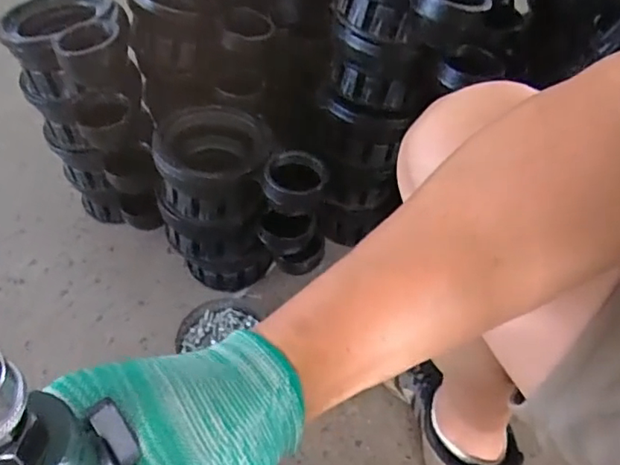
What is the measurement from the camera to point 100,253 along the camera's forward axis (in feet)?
2.920

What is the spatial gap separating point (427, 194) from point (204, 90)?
1.673ft

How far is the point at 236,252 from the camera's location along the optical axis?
29.84 inches

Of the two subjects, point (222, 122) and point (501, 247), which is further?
point (222, 122)

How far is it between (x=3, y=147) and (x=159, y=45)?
19.40 inches

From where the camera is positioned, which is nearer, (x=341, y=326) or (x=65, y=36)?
(x=341, y=326)

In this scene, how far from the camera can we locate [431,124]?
1.243ft

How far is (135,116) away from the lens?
74.9cm

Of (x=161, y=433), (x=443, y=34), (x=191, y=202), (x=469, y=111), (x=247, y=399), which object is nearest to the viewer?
(x=161, y=433)

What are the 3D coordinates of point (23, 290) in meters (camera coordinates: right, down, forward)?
(-0.434, 0.088, 0.836)

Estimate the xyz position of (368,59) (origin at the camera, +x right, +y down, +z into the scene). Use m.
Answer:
(0.069, -0.204, 0.653)

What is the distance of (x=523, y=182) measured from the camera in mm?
268

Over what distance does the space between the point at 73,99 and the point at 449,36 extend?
18.00 inches

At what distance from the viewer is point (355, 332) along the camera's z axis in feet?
0.832

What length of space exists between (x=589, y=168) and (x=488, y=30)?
45.5cm

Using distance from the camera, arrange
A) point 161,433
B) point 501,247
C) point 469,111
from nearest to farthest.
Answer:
point 161,433 → point 501,247 → point 469,111

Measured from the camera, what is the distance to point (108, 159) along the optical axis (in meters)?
0.725

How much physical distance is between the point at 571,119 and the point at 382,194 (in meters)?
0.541

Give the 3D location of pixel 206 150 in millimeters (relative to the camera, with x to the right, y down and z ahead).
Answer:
(-138, -110, 738)

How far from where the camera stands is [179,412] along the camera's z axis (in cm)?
21.6

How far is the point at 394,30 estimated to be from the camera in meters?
0.636

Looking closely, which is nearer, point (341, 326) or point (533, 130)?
point (341, 326)

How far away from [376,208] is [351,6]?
0.301 m
